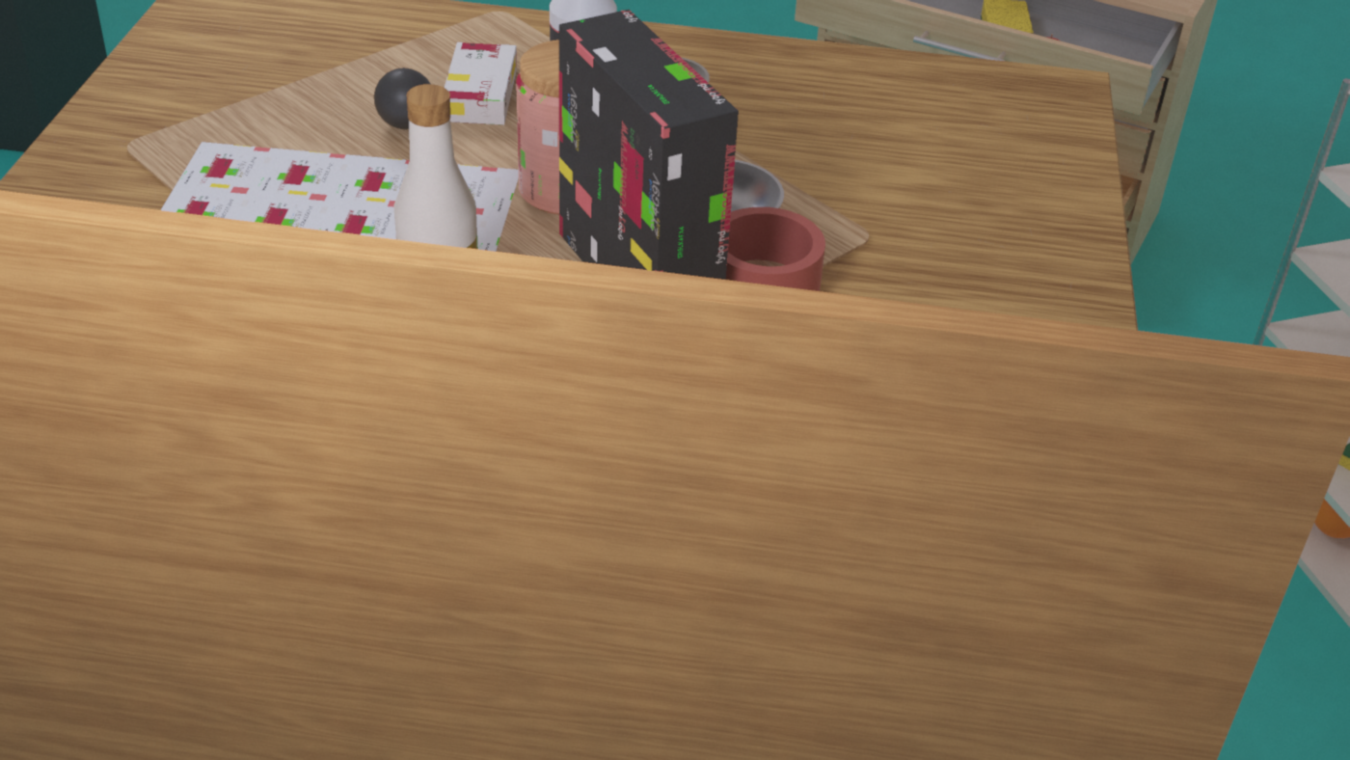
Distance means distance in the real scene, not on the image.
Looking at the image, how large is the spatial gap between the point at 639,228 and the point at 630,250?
0.110 ft

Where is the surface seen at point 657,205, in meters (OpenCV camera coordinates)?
(-0.013, -0.130, 1.225)

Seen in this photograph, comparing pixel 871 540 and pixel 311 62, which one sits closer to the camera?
pixel 871 540

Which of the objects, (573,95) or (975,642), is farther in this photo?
(573,95)

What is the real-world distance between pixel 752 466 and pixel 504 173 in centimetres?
67.4

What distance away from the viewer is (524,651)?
3.347 ft

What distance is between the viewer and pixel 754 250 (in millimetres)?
1398

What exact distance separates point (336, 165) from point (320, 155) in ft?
0.074

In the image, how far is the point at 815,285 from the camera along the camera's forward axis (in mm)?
1344

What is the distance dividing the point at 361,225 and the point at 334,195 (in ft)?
0.178

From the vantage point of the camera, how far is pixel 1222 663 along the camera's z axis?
0.935m

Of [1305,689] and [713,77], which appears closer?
[713,77]

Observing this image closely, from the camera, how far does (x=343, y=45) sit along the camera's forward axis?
1.668m

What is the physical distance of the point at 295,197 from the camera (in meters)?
1.449

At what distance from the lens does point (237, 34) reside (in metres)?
1.677

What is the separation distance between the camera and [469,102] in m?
1.542

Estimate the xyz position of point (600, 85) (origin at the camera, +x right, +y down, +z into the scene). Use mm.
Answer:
(-57, -226, 1255)
